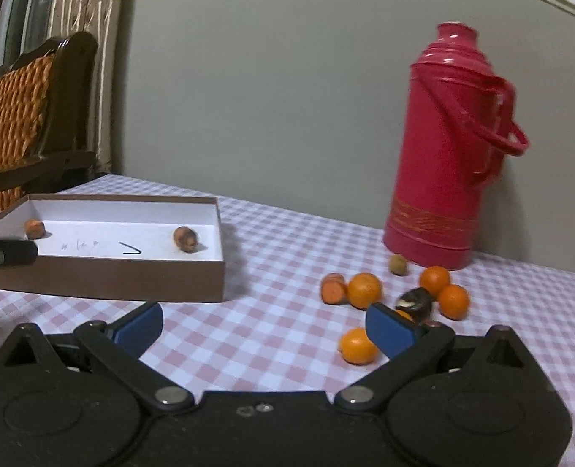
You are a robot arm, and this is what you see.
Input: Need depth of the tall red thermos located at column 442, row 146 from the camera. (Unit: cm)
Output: 37.5 centimeters
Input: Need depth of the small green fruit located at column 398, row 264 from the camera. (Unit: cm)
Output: 38.9 centimeters
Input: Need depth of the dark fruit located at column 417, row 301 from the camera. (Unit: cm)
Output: 28.6 centimeters
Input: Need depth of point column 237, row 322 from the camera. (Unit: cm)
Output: 27.5 centimeters
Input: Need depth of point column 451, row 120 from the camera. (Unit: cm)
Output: 35.3 centimeters
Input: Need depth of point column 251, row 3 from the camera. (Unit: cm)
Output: 52.8 centimeters
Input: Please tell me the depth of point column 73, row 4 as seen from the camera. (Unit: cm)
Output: 56.4 centimeters
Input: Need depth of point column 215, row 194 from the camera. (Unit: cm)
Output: 68.9 centimeters
